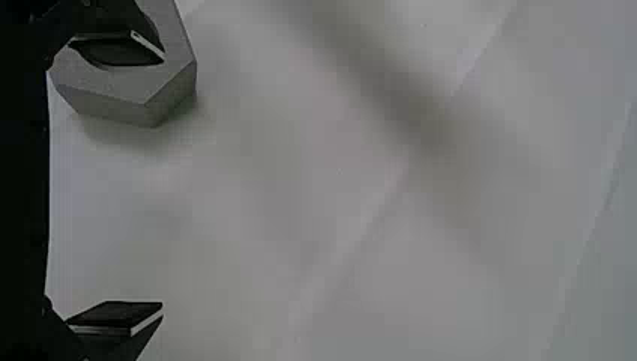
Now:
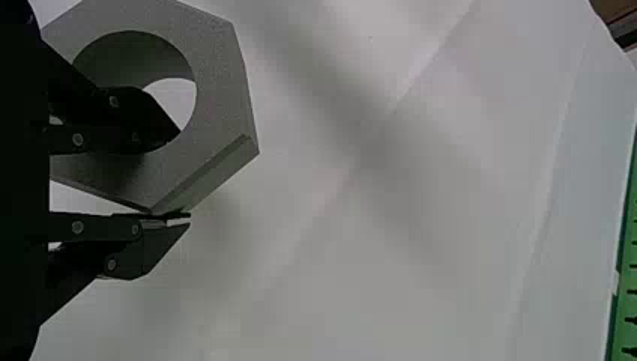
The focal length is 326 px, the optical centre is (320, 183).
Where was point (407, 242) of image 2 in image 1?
[460, 235]
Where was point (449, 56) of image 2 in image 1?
[509, 37]
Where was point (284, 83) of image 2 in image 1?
[343, 83]
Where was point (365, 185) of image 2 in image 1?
[421, 181]
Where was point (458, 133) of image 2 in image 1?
[515, 121]
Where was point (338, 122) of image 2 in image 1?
[395, 119]
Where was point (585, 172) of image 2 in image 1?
out of view
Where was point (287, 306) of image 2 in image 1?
[350, 296]
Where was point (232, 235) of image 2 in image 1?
[300, 234]
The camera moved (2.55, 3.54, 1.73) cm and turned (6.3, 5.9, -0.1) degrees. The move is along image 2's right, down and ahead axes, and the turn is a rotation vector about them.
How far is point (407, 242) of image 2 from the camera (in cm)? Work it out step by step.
Same point in image 1: (460, 235)
Lens distortion: small
With the camera's turn undone = (460, 235) rotated by (-6.3, -5.9, 0.1) degrees = (424, 270)
Disparity in y = 270 − 242 = 28 px
Pixels from centre = 270 − 183 = 87 px
Depth = (focal length × move down − pixels from centre × move ahead) ÷ disparity = (326 × 3.54 − 87 × 1.73) ÷ 28 = (1154.04 − 150.51) ÷ 28 = 1003.53 ÷ 28 = 35.8 cm
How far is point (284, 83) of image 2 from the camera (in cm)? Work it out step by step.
Same point in image 1: (343, 83)
Lens distortion: small
With the camera's turn undone = (343, 83) rotated by (-6.3, -5.9, 0.1) degrees = (309, 121)
Disparity in y = 121 − 83 = 38 px
Pixels from centre = 121 − 183 = -62 px
Depth = (focal length × move down − pixels from centre × move ahead) ÷ disparity = (326 × 3.54 − (-62) × 1.73) ÷ 38 = (1154.04 − (-107.26)) ÷ 38 = 1261.3 ÷ 38 = 33.2 cm
